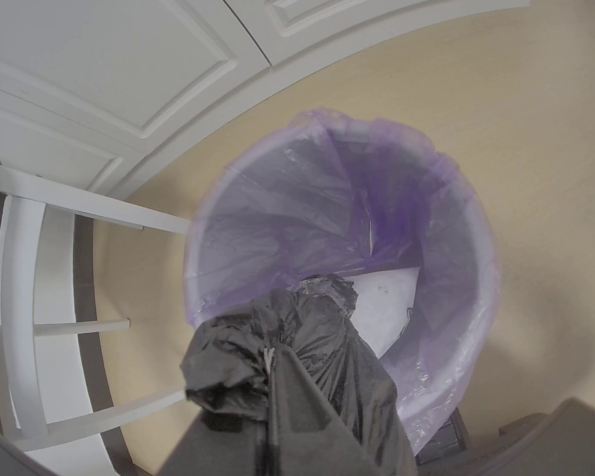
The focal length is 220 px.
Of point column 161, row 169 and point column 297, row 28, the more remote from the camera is point column 161, row 169.
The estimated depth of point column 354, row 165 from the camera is 6.7 in.
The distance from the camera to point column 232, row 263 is 8.1 in.
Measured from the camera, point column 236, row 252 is 8.2 in away.
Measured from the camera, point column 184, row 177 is 21.8 in away.
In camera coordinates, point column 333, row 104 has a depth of 16.9 in.
